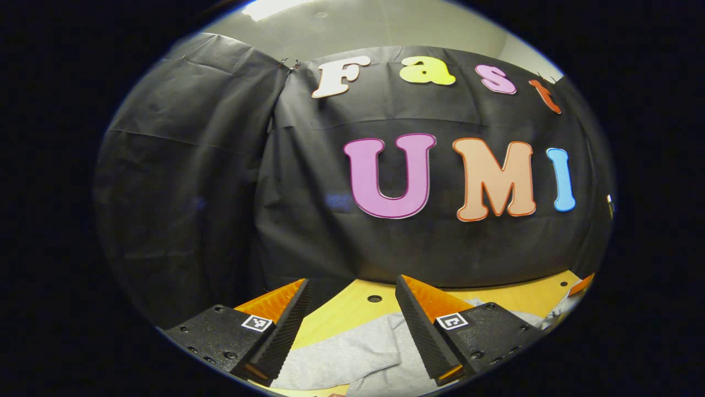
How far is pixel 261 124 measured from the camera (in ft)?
2.13

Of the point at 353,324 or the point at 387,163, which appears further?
the point at 387,163

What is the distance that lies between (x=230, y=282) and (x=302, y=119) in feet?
2.67

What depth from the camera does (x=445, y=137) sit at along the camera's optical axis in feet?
1.65

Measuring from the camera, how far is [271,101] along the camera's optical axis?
0.67 meters

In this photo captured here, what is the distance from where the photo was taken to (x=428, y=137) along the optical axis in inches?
19.28

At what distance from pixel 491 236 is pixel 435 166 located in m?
0.34

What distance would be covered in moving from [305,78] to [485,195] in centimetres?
104.9

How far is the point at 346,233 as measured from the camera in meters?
0.65

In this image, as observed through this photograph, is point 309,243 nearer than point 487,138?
No

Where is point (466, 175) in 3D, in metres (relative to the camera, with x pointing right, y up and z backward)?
(0.369, 0.095, -0.476)

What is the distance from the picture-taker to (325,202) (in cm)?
65.9

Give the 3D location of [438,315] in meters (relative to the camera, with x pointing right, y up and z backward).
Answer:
(0.051, -0.076, -0.074)

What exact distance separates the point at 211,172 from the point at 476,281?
1017 millimetres

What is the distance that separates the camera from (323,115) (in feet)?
2.23

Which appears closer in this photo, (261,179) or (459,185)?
(459,185)

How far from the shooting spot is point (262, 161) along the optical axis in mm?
687

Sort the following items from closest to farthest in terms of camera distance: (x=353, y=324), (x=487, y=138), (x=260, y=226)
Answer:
(x=353, y=324) → (x=487, y=138) → (x=260, y=226)

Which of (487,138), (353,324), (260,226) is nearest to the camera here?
(353,324)

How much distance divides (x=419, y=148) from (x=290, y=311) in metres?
0.56

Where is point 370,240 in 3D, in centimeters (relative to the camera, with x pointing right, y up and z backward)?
(6.9, -16.1, -62.5)

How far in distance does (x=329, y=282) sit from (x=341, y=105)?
0.84 m

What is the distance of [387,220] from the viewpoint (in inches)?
23.44
